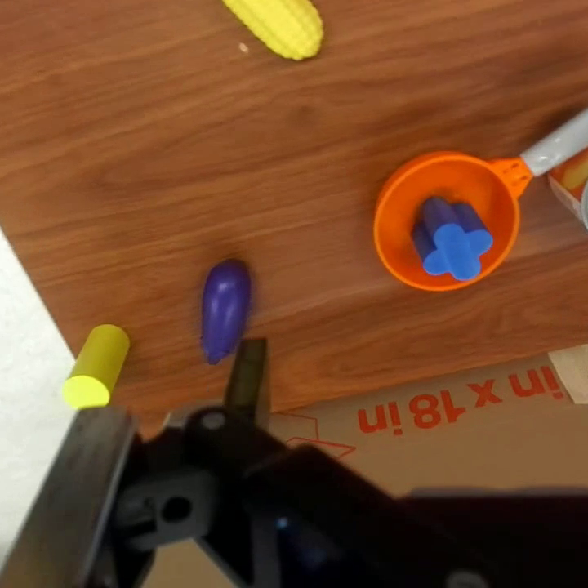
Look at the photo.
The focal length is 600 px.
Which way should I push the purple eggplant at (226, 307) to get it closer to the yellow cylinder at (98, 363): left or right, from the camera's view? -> left
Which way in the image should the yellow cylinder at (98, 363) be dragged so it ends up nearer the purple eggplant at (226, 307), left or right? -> right
